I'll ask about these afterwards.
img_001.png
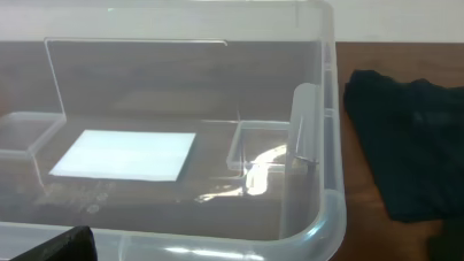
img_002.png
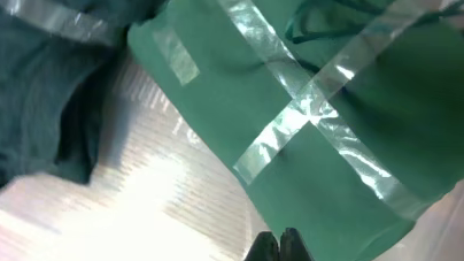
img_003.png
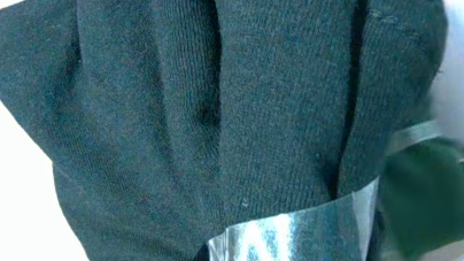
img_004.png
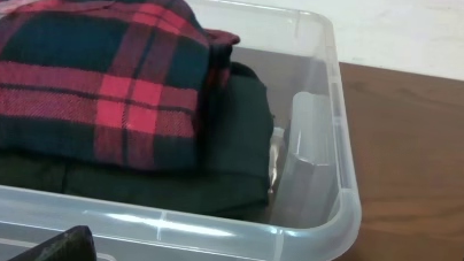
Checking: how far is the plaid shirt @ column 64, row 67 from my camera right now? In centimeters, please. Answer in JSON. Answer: {"result_cm": 19.7}
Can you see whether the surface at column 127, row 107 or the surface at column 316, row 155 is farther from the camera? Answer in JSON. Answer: {"result": "surface at column 316, row 155"}
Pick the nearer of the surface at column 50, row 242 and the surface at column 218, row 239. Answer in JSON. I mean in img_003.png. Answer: {"result": "surface at column 218, row 239"}
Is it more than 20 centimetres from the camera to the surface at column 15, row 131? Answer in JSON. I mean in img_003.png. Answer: {"result": true}
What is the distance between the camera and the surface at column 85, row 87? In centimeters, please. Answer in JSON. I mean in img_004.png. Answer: {"result_cm": 19.3}
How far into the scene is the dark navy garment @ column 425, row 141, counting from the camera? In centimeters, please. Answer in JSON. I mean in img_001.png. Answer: {"result_cm": 32.1}
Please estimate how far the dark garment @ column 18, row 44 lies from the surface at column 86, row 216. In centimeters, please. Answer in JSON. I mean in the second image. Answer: {"result_cm": 11.3}
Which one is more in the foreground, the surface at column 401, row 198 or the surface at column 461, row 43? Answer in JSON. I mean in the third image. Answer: {"result": "surface at column 401, row 198"}
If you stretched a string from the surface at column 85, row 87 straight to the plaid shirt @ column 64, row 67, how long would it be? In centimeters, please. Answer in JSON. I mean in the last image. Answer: {"result_cm": 1.6}
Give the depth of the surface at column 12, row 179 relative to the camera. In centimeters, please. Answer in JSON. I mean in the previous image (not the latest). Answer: {"result_cm": 29.5}
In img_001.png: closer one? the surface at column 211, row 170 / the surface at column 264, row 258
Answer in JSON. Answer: {"result": "surface at column 264, row 258"}
